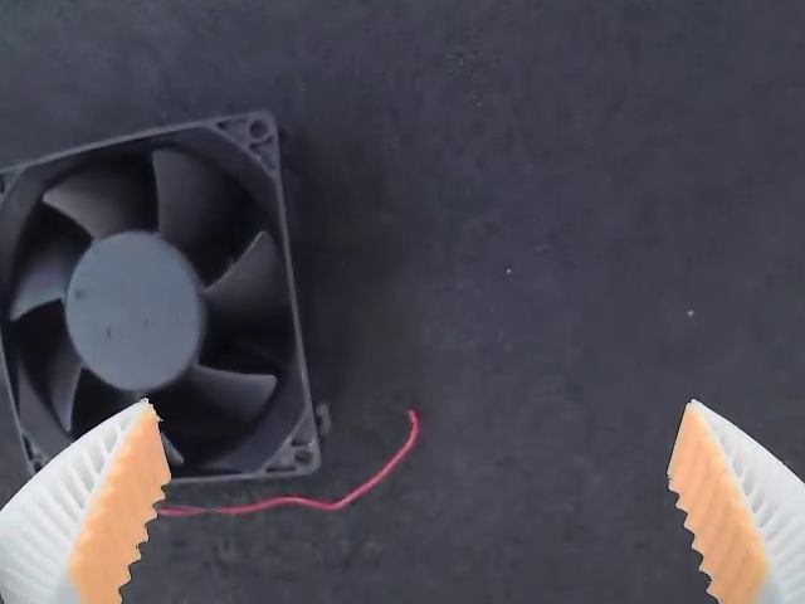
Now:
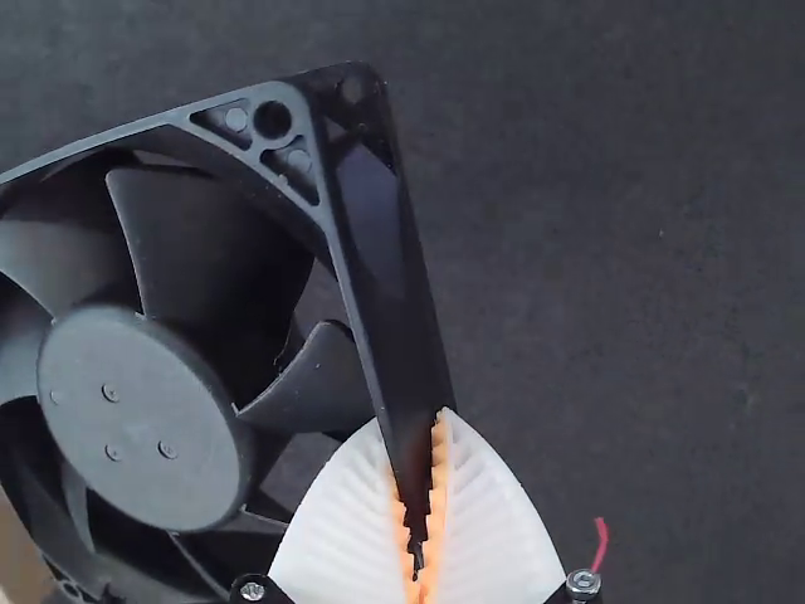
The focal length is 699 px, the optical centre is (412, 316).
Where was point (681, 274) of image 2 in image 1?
[524, 324]
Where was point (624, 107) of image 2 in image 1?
[491, 118]
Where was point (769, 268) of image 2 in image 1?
[635, 332]
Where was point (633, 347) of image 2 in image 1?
[453, 401]
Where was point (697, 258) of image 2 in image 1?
[548, 308]
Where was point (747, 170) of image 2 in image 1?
[629, 214]
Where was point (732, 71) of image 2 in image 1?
[633, 97]
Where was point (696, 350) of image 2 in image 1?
[530, 415]
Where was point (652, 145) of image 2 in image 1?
[516, 167]
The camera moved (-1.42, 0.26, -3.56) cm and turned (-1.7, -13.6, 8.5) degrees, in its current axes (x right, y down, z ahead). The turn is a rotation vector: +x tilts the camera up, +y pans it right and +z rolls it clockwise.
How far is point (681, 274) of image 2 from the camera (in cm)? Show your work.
Match in image 1: (524, 324)
Lens distortion: too large to triangulate
Depth ≈ 22.2 cm
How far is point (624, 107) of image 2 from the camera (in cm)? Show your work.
Match in image 1: (491, 118)
Lens distortion: too large to triangulate
Depth ≈ 21.2 cm
